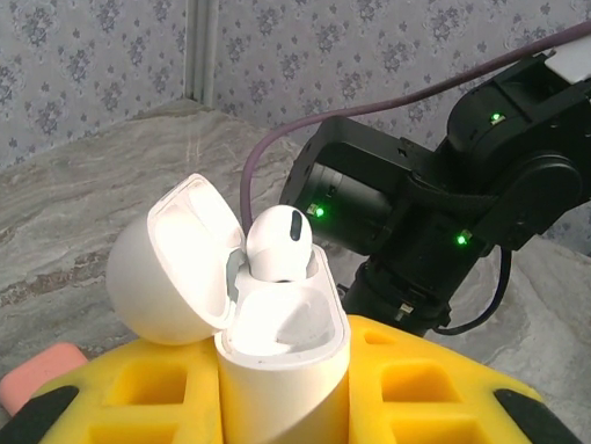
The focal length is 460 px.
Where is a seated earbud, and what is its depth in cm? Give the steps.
Location: (278, 241)
Endpoints: (247, 243), (312, 243)
Apparent span = 312 - 247 = 65 px
True span ≈ 1.2 cm
Distance from the camera = focal length * true span / apparent span = 460 * 1.2 / 65 = 8.5 cm
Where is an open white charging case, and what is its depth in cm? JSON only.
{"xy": [284, 368], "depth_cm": 6.1}
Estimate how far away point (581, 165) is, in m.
0.208
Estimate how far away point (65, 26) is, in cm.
62.0
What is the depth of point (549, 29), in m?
0.592
